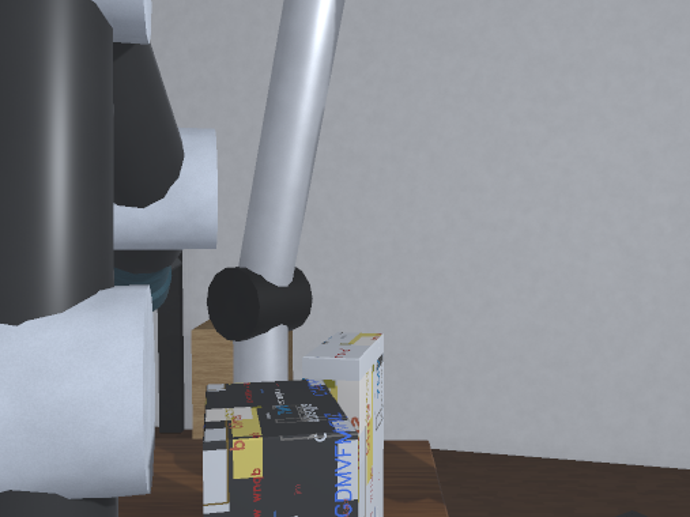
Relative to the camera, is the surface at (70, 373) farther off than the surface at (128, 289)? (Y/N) N
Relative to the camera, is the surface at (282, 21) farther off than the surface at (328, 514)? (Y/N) Y
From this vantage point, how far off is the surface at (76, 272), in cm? ~28.0 centimetres
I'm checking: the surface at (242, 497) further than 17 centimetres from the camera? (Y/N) Y
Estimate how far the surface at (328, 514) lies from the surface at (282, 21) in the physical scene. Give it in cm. ~44.3 centimetres
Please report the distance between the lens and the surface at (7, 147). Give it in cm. ~27.0 centimetres
